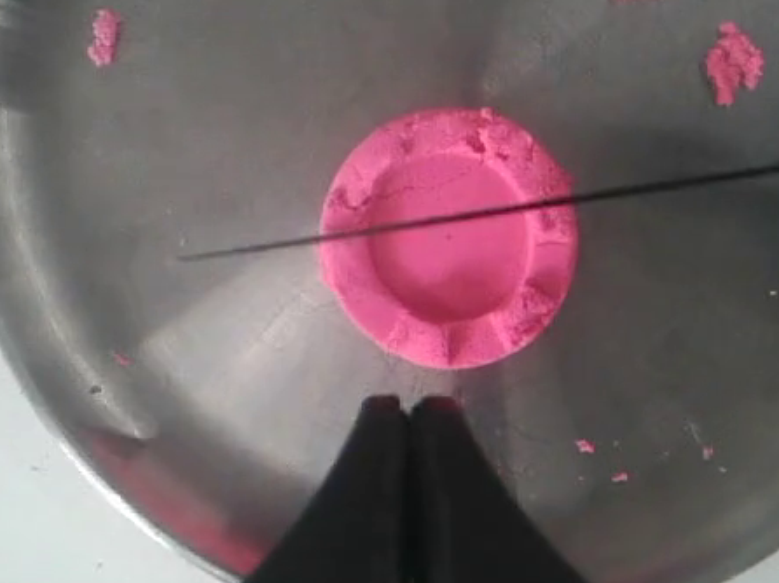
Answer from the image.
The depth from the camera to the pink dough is 20.4 cm.
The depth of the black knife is 20.0 cm.
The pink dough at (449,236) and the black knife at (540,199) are 2.3 cm apart.
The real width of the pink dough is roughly 6.2 cm.
